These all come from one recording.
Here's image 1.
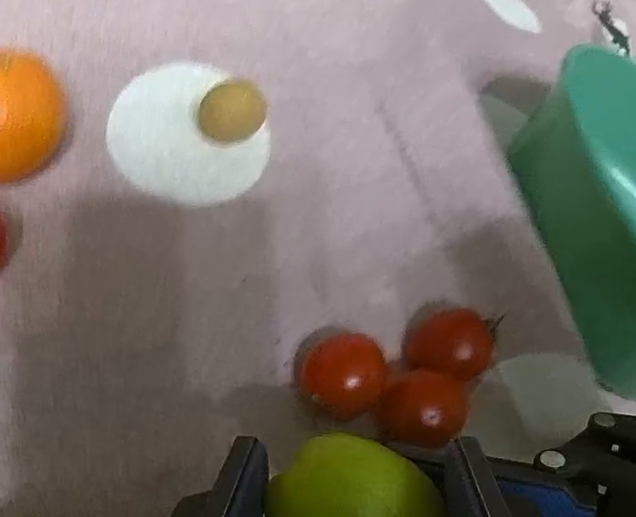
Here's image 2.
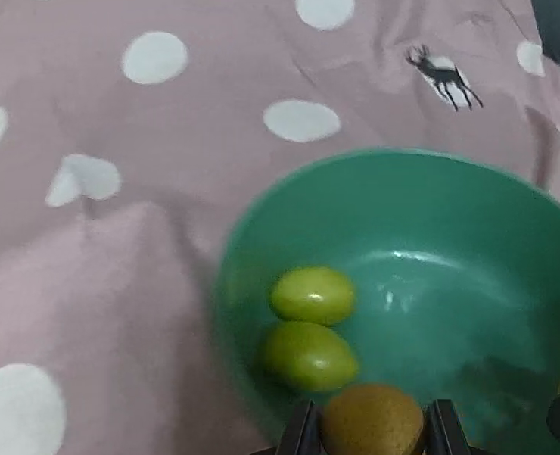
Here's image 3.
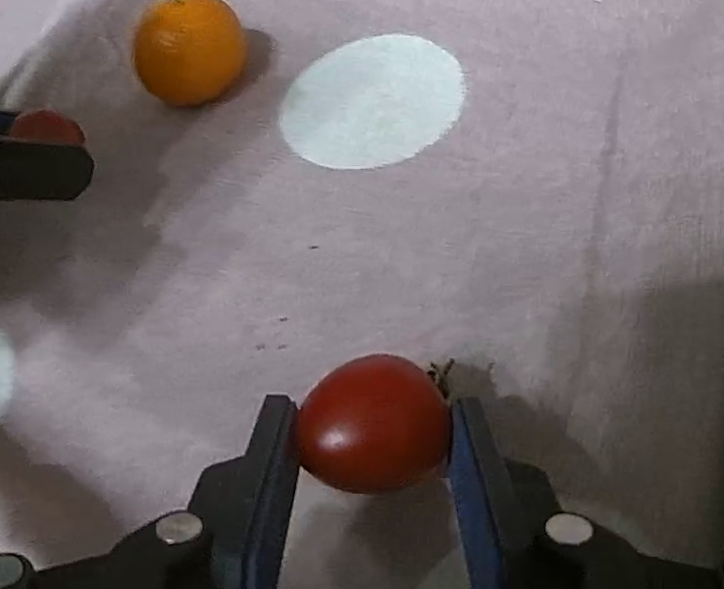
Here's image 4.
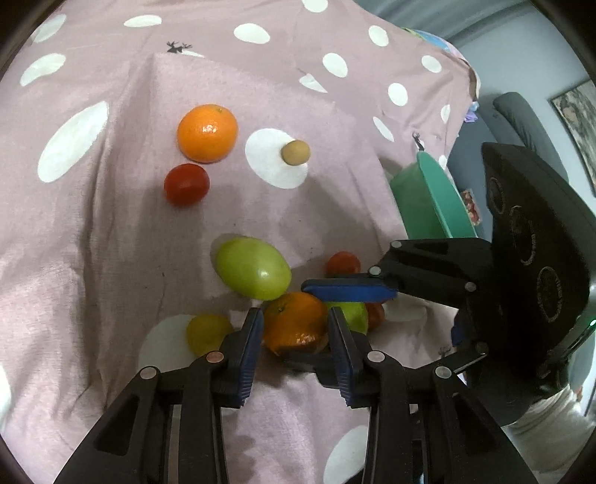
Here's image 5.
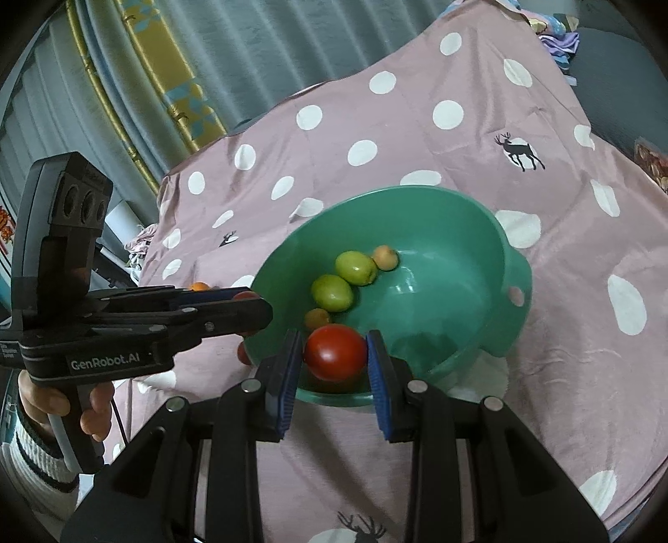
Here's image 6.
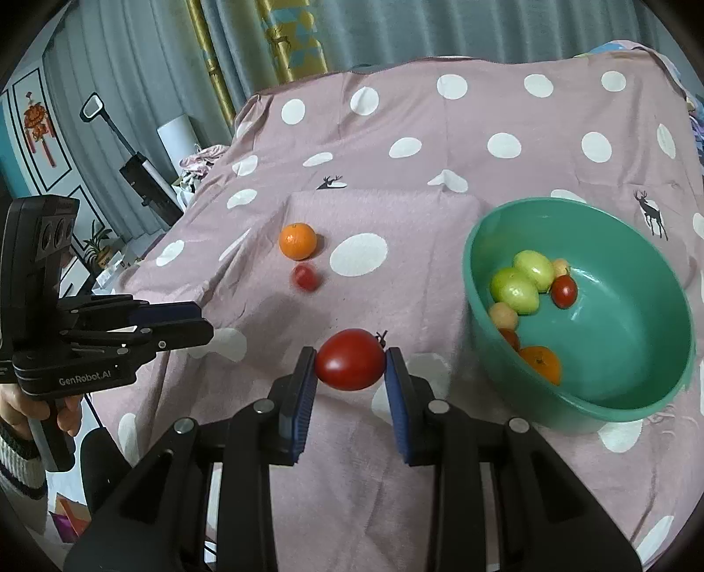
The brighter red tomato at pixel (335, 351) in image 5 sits eleven centimetres from the camera.
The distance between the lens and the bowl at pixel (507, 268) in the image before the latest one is twelve centimetres.
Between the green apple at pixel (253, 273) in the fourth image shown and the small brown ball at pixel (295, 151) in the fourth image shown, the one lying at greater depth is the small brown ball.
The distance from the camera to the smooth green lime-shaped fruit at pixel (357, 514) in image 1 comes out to ten centimetres.
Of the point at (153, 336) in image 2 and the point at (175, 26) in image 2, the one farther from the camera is the point at (175, 26) in image 2.
